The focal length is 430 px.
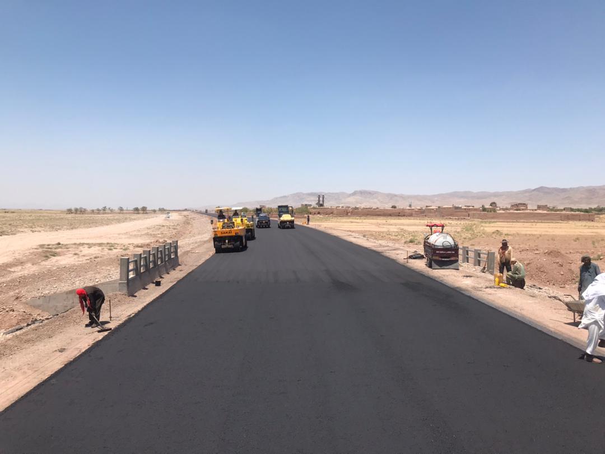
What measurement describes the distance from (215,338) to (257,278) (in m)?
8.31

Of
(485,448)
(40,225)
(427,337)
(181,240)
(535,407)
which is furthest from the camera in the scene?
(40,225)

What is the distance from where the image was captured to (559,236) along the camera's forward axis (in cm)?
4916

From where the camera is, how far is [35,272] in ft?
79.2

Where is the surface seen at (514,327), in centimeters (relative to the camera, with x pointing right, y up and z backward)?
(528, -249, -1060)

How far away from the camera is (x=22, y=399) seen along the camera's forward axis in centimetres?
671

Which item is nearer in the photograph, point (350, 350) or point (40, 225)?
point (350, 350)

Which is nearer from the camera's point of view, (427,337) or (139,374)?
(139,374)

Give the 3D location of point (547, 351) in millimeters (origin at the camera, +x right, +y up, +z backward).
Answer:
(5019, -2553, -8711)

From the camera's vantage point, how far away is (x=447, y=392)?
6676 mm

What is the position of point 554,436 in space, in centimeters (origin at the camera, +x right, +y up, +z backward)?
(318, -265, -538)

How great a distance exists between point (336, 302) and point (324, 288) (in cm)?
241

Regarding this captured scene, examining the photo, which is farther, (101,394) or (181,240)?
(181,240)

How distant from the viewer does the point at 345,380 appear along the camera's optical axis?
7.16 m

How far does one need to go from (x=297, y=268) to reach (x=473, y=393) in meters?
14.6

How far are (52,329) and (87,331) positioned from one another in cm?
124

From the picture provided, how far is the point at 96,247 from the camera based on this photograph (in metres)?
38.5

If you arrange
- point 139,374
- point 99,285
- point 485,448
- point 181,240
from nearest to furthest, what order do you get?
point 485,448
point 139,374
point 99,285
point 181,240

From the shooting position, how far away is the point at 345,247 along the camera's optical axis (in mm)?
32188

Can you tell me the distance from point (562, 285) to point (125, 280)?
1995 centimetres

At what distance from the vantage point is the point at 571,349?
8.86m

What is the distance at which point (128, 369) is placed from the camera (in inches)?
308

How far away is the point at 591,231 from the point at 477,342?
195 feet
